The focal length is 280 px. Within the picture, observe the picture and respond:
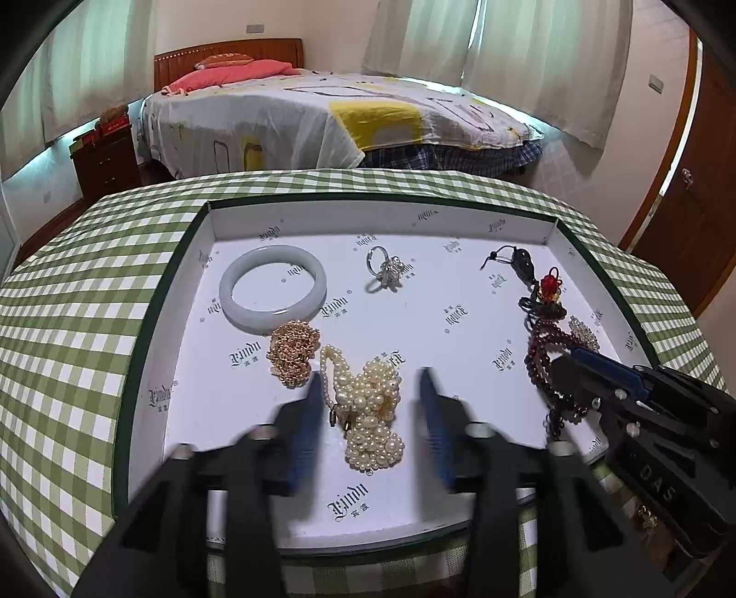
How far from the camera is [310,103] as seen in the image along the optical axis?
1.159ft

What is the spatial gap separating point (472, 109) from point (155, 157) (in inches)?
66.09

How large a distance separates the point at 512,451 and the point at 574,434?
4.28 inches

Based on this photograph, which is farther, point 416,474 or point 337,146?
point 337,146

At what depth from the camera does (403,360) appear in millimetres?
151

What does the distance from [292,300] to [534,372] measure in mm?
156

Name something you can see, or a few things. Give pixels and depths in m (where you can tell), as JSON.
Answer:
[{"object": "silver ring", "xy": [386, 269]}, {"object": "pale jade bangle", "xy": [272, 287]}, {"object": "dark wooden nightstand", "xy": [106, 161]}, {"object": "shallow white tray", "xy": [368, 215], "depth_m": 0.213}, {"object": "heaped pearl necklace", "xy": [372, 414]}, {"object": "gold chain", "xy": [294, 352]}]

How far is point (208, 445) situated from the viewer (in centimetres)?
10.4

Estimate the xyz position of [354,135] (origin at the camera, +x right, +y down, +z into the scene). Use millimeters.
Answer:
(-27, -270, 382)

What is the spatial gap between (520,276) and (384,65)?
6.574 ft

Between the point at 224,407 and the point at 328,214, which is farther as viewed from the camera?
the point at 328,214

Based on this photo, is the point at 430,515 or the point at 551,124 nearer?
the point at 430,515

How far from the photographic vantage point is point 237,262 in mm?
172

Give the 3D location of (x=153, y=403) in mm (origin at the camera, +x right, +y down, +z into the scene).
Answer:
(-104, 46, 99)

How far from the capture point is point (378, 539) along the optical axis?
0.089 metres

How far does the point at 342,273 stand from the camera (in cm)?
19.0

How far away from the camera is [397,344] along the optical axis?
0.517 feet

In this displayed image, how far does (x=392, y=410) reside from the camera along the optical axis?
124mm
